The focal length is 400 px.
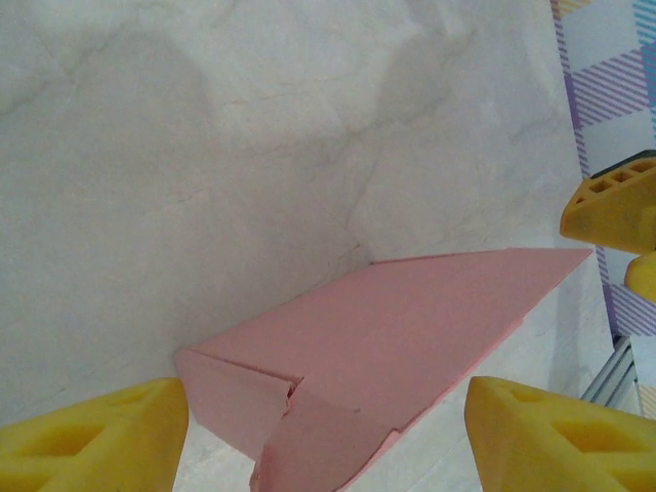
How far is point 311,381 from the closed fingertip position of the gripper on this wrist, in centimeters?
3.6

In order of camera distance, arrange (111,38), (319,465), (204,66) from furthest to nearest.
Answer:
1. (204,66)
2. (111,38)
3. (319,465)

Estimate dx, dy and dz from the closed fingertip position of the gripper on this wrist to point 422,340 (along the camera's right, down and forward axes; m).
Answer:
(0.034, -0.003, 0.047)

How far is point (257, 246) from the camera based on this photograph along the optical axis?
0.235m

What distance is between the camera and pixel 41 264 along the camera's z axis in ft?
0.553

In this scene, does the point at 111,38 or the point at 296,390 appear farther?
the point at 111,38

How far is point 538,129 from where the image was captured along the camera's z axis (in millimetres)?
503

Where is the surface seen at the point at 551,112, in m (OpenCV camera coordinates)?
(0.308, -0.181, 0.535)

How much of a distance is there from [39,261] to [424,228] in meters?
0.267

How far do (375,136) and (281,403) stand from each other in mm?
230

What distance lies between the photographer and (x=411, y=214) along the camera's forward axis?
1.076 feet

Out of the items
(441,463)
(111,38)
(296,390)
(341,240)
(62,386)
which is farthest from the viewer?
(441,463)

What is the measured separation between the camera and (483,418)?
0.084 m

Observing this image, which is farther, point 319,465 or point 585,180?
point 585,180

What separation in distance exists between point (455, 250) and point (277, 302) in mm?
194

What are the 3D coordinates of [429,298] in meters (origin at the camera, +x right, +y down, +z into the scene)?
(0.049, 0.023, 0.181)

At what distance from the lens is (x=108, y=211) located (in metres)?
0.187

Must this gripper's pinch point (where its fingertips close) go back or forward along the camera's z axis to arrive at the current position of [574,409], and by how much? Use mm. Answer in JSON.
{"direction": "back", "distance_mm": 21}

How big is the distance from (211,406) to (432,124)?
0.292 m

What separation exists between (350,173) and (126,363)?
0.184 metres

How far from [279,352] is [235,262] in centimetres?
7.7

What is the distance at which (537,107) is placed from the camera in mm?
507

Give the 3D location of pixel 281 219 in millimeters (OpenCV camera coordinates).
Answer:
(-25, -17, 247)

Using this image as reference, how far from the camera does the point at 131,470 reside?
6.9 centimetres

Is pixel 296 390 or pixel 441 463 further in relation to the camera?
pixel 441 463

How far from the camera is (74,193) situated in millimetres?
179

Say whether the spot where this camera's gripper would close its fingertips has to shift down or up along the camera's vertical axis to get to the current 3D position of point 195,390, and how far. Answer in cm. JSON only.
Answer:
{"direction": "down", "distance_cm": 3.3}
